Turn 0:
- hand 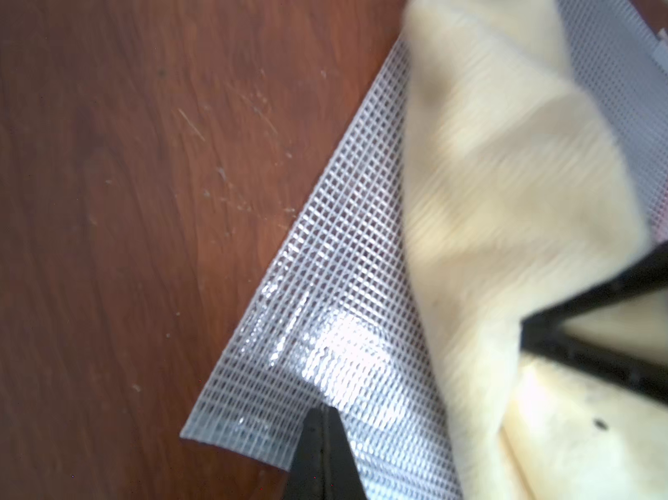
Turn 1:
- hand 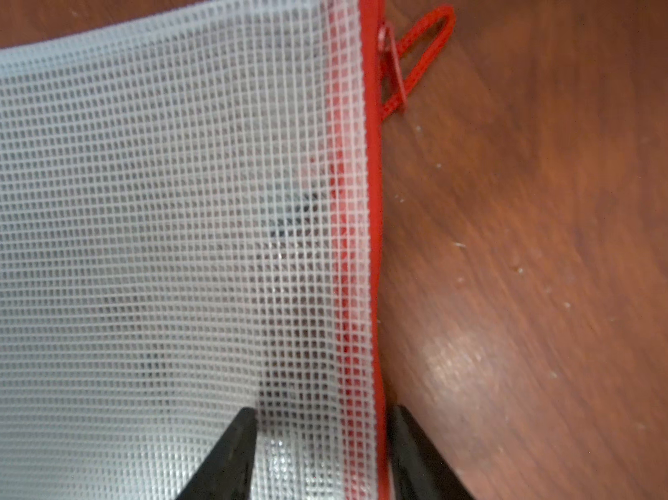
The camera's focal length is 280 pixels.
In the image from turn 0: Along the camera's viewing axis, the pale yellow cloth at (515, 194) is 8.2 centimeters out.
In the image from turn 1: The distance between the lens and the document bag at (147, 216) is 10.0 centimeters.
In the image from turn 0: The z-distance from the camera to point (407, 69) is 10.5 centimeters.
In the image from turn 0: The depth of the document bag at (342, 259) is 9.8 centimeters.
